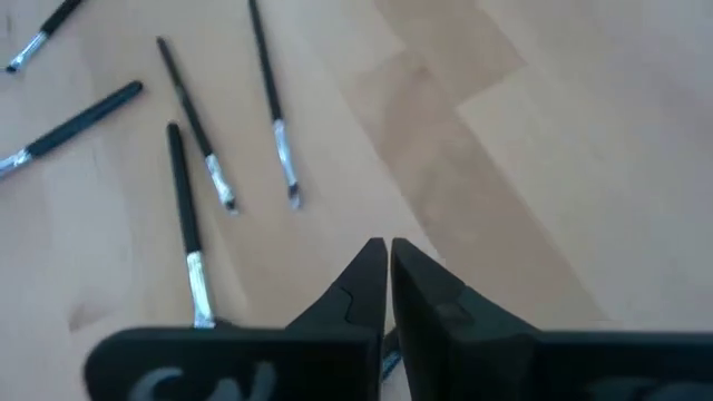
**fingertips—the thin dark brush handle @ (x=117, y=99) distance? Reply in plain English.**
The thin dark brush handle @ (x=117, y=99) is 0.219 metres away.

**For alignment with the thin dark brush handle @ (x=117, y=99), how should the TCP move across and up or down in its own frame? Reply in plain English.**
To line the gripper up with the thin dark brush handle @ (x=117, y=99) in its own frame, it should move 0.164 metres to the left and 0.036 metres up.

